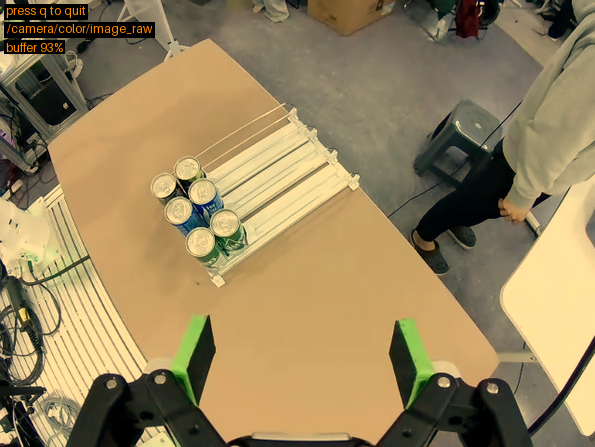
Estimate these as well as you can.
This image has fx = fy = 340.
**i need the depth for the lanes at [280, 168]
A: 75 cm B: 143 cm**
A: 75 cm

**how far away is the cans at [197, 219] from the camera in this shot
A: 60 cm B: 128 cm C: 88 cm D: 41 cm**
A: 60 cm

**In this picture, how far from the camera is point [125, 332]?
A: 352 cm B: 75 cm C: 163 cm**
B: 75 cm

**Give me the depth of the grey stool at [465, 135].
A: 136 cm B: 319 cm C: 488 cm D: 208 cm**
A: 136 cm

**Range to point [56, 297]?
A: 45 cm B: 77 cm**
B: 77 cm

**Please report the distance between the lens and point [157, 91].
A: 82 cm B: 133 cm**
A: 82 cm

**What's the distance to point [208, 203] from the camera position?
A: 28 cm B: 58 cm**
B: 58 cm

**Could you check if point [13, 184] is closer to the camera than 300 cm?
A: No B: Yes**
B: Yes

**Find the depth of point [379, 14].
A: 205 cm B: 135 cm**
A: 205 cm

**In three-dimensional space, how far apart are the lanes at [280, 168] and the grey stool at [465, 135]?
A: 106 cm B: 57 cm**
A: 106 cm

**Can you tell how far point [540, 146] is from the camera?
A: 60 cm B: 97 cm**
A: 60 cm

